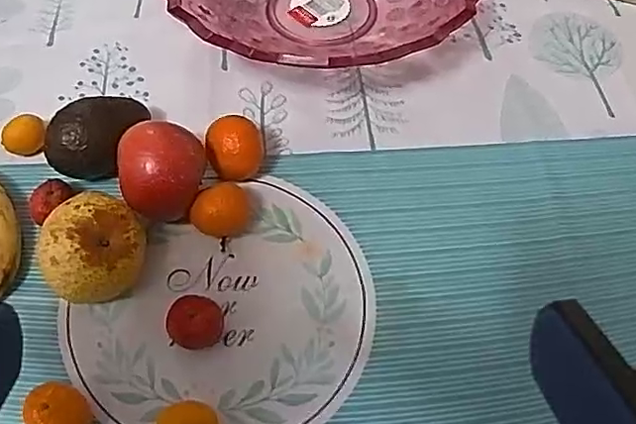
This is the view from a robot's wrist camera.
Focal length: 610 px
Suppose the small red fruit seen at (194, 322) is to be moved into the dark avocado's column of the photo. Is the needed shift toward the right? Answer: no
Is the small red fruit seen at (194, 322) the wrong answer to 'which is more to the right in this image, the small red fruit seen at (194, 322) or the dark avocado?' Answer: no
Suppose the robot wants the red apple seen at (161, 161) to leave its view as fast as possible. Should it rotate the camera right or left? Answer: right
If the red apple were slid straight up to the top edge of the photo, would it still be in the left half? Answer: yes
